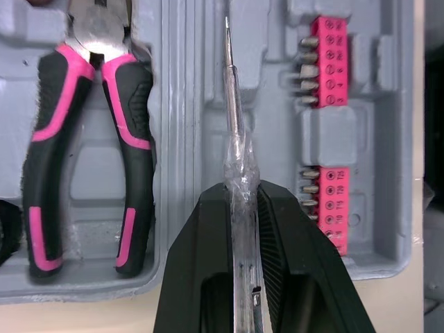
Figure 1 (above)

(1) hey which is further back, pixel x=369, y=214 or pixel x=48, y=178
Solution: pixel x=369, y=214
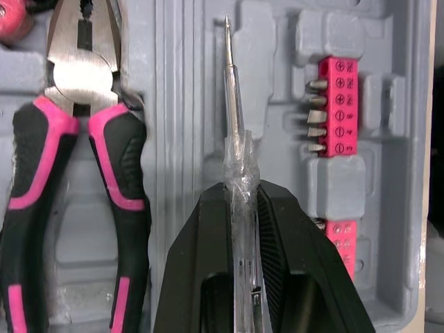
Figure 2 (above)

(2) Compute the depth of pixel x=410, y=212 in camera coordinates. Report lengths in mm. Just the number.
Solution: 138
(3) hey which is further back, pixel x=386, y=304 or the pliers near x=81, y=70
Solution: pixel x=386, y=304
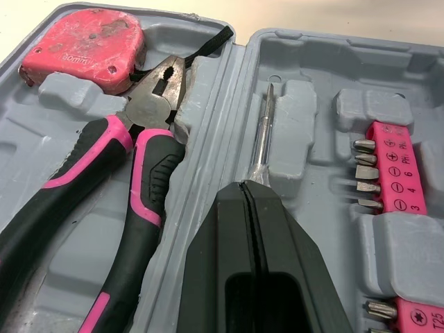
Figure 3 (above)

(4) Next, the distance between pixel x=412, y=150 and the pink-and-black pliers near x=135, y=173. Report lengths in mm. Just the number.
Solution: 119
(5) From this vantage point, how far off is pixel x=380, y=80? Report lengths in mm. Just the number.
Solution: 157
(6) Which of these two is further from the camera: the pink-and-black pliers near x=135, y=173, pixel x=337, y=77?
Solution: pixel x=337, y=77
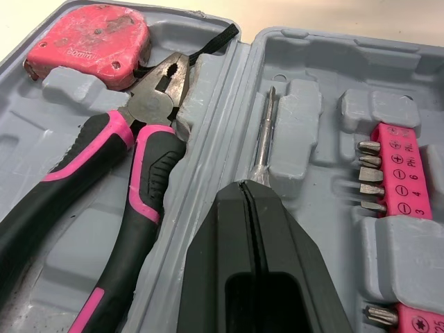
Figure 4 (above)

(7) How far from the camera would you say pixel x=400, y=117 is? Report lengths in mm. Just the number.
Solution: 126
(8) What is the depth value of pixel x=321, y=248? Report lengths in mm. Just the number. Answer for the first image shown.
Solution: 63
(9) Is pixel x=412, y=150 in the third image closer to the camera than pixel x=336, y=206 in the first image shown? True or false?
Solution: true
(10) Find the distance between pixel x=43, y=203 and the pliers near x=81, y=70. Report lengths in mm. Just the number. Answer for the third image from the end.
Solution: 60
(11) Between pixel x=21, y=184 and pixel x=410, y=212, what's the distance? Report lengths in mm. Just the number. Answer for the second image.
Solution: 182
